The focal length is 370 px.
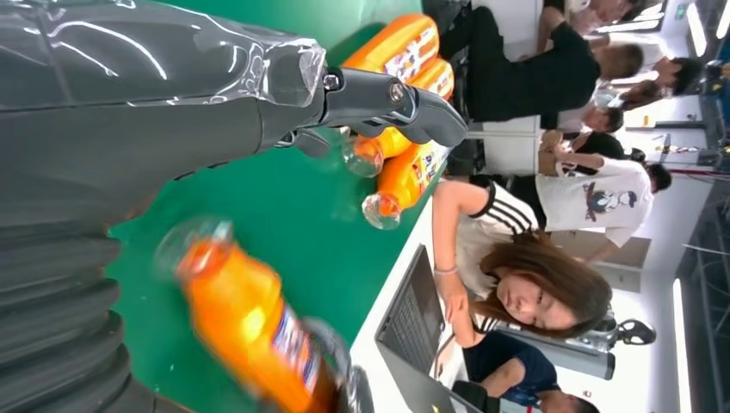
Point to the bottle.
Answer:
[250, 331]

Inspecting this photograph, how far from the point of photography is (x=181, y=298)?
1.057 ft
